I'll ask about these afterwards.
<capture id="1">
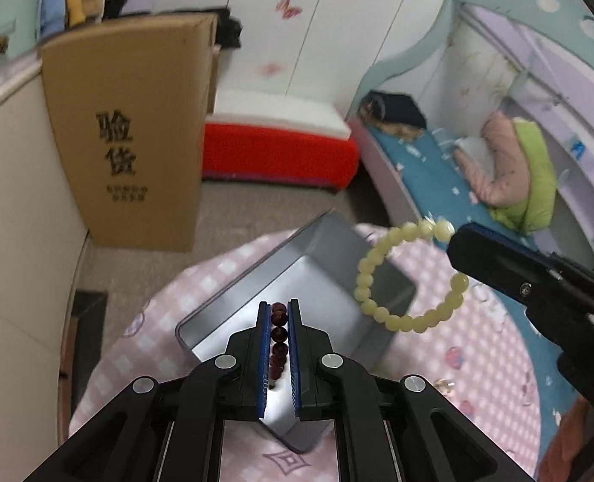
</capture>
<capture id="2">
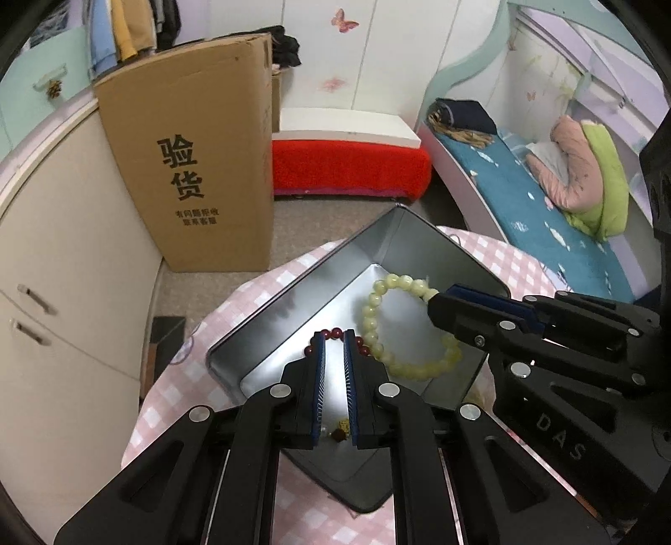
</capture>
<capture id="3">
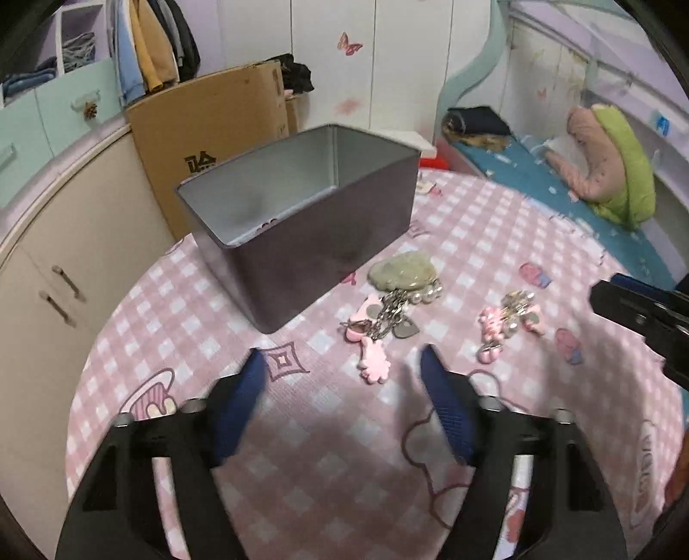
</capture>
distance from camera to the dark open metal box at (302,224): 12.1 centimeters
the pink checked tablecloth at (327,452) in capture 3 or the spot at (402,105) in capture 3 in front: the pink checked tablecloth at (327,452) in capture 3
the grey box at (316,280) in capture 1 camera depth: 24.3 centimeters
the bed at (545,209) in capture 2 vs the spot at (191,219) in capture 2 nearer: the spot at (191,219) in capture 2
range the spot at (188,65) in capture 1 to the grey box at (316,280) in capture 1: 55.0 centimeters
